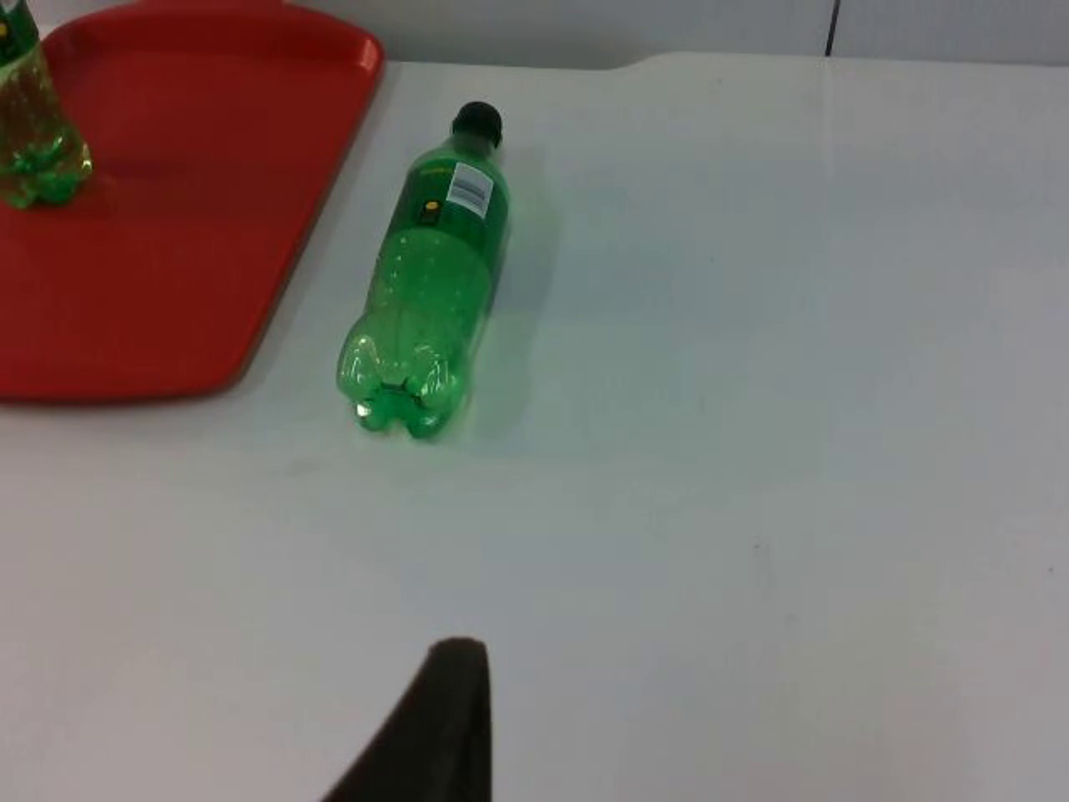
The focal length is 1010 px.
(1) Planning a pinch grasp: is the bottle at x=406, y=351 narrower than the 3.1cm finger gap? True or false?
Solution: False
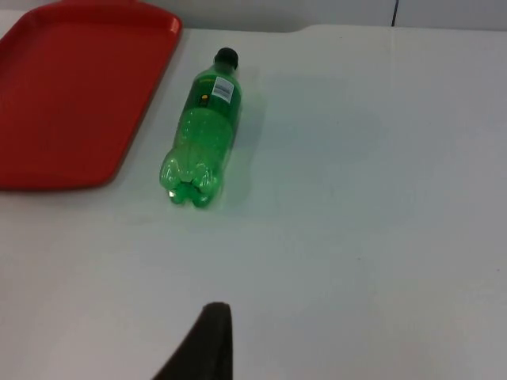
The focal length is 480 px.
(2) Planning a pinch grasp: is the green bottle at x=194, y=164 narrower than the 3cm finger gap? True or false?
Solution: False
